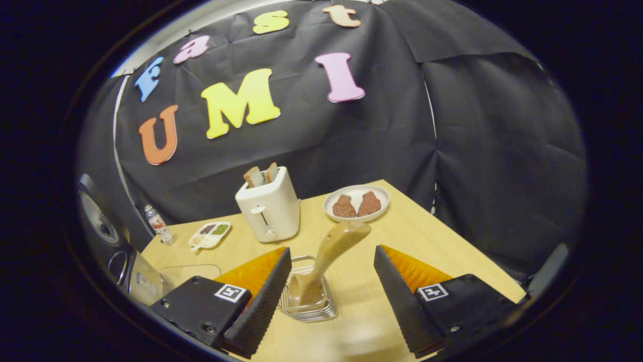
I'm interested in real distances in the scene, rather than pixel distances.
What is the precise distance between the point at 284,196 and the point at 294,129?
0.40 m

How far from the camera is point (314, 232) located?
435 millimetres

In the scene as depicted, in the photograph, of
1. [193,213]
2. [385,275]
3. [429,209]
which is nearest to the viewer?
[385,275]

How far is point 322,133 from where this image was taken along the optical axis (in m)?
0.70

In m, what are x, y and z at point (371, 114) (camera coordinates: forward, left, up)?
(0.693, -0.217, 0.334)

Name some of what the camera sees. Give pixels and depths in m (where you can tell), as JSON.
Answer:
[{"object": "wooden spoon", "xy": [328, 254]}, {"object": "wooden table", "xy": [429, 243], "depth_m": 0.292}, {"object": "clear container", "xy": [187, 273]}, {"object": "small divided dish", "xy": [209, 234], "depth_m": 0.487}, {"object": "white toaster", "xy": [269, 209], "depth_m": 0.385}, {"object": "clear chopstick holder", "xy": [307, 302]}]

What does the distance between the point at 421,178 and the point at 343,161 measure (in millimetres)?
432

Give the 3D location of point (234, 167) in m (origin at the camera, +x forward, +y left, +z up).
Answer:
(0.701, 0.389, 0.069)

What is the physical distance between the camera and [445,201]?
2.473 feet

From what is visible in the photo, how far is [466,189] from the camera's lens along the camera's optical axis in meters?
0.61

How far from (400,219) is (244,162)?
64.8 centimetres

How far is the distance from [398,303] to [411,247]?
278 millimetres

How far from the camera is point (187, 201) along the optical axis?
2.262 feet

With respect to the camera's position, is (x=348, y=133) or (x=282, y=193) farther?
(x=348, y=133)

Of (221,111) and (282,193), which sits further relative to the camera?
(221,111)

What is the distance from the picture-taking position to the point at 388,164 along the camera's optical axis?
2.490 ft

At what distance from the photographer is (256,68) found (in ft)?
1.97

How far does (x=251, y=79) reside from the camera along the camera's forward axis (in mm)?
615
